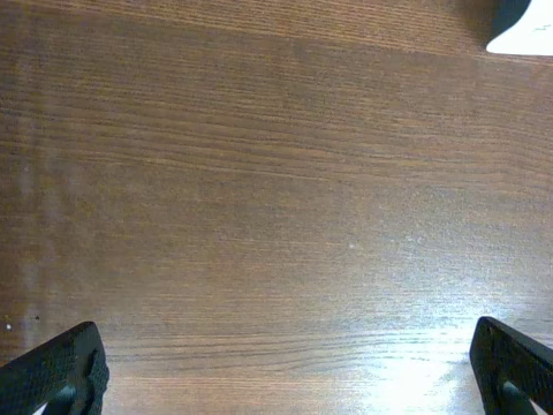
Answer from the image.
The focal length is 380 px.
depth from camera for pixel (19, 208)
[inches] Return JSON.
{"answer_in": 11.2}
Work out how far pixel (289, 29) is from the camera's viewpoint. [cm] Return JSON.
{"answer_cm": 27.9}
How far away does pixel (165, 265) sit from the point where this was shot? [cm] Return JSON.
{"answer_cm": 30.0}
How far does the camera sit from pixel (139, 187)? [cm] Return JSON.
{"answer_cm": 28.8}
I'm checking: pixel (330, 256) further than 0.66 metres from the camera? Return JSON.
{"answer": false}
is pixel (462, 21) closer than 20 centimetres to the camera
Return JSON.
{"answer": false}
